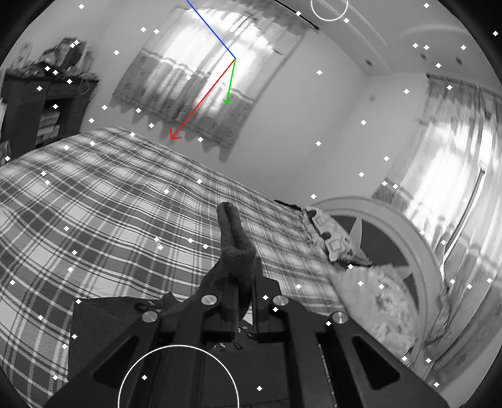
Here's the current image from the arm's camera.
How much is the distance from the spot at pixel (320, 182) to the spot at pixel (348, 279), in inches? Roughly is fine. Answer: approx. 59 inches
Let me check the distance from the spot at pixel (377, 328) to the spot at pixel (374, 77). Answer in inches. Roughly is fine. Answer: approx. 113 inches
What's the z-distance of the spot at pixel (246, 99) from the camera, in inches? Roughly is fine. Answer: approx. 72 inches
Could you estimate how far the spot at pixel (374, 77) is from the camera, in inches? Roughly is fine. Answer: approx. 66 inches
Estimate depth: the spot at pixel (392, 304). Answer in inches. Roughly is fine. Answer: approx. 25 inches
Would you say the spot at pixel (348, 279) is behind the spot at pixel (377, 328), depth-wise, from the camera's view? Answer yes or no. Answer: yes
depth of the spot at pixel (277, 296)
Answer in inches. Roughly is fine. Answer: approx. 3 inches
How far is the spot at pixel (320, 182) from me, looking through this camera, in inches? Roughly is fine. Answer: approx. 83 inches
